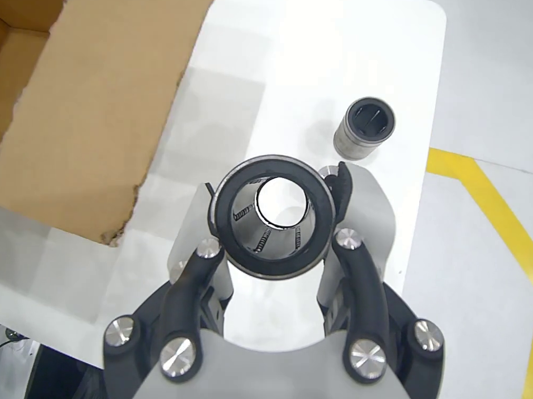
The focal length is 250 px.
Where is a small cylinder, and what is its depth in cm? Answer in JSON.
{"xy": [368, 122], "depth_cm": 27.2}
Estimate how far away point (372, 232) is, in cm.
8.9
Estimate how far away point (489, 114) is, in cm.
94.4
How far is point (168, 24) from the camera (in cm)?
17.4
